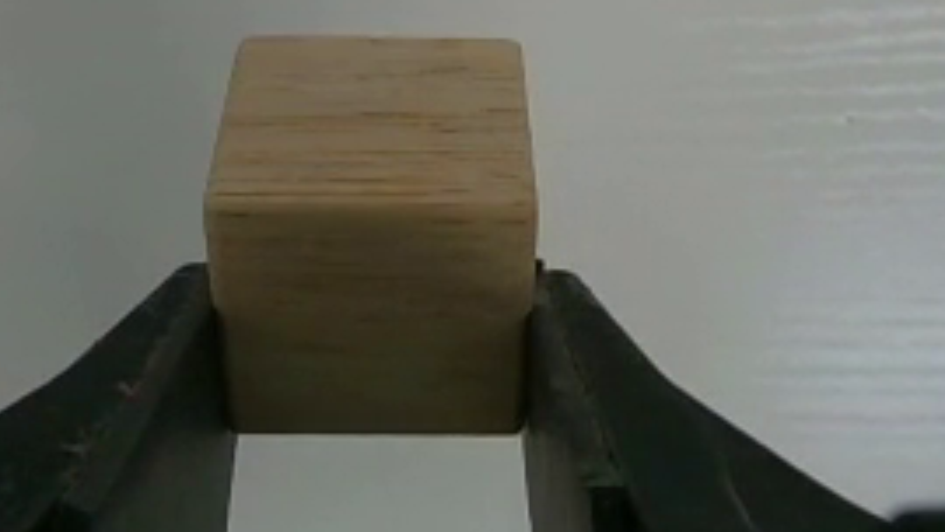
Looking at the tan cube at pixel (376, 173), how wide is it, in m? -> 0.030
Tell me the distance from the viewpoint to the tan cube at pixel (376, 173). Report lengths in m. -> 0.128
